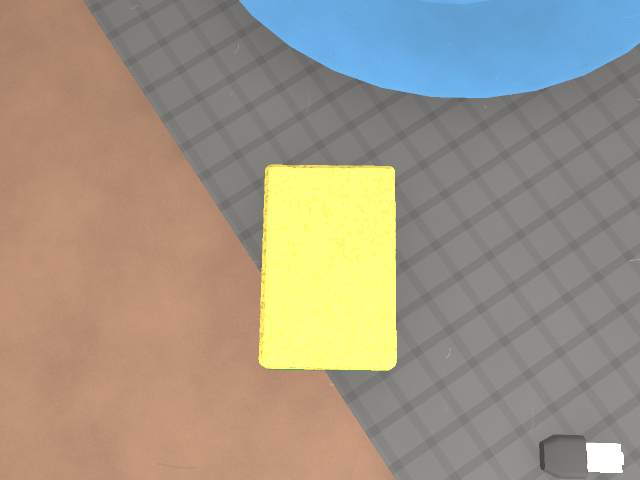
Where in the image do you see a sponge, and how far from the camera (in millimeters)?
(328,268), 313 millimeters

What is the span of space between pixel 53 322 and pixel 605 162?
265 mm

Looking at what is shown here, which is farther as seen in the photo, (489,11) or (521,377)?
(489,11)

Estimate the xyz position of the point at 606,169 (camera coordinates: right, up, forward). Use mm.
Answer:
(134, 33, 348)

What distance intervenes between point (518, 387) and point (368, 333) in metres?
0.07

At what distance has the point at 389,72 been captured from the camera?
34.0 centimetres

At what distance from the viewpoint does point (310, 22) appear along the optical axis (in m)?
0.35

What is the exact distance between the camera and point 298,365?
1.001ft

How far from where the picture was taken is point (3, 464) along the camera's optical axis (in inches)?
12.72

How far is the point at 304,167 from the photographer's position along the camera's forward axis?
1.060ft

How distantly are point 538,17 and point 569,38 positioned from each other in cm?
1.9

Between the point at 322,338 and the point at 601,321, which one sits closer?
the point at 322,338

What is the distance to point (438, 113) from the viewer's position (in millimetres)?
355

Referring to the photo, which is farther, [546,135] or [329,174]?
[546,135]

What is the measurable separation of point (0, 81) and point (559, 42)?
10.58 inches

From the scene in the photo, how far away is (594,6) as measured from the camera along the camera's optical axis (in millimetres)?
353

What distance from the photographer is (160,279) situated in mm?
341

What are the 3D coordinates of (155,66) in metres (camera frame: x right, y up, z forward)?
(-0.080, 0.085, 0.363)
